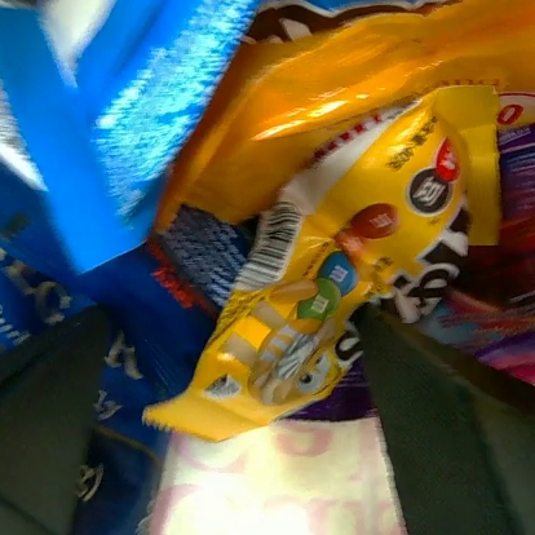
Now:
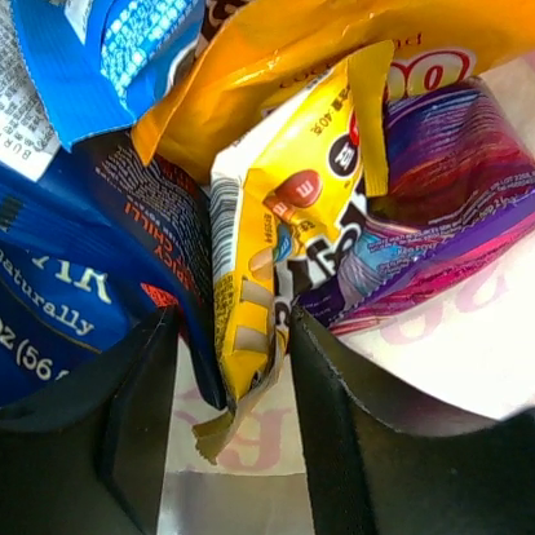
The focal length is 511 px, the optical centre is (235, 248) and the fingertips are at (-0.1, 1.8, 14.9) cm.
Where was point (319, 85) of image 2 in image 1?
[401, 118]
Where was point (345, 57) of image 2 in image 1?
[423, 96]
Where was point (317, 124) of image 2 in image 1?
[393, 159]
